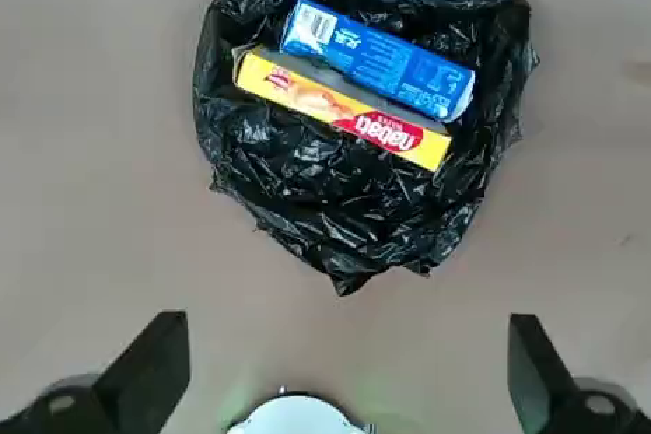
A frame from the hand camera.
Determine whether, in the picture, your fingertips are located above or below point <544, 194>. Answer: below
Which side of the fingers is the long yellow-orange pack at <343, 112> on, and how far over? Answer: left 30 mm
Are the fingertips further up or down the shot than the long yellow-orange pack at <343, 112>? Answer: down
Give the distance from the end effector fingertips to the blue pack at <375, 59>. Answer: ~368 mm
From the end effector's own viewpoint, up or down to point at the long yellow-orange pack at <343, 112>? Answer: up
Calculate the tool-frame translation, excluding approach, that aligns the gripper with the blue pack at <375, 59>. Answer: left 2 mm, up 86 mm
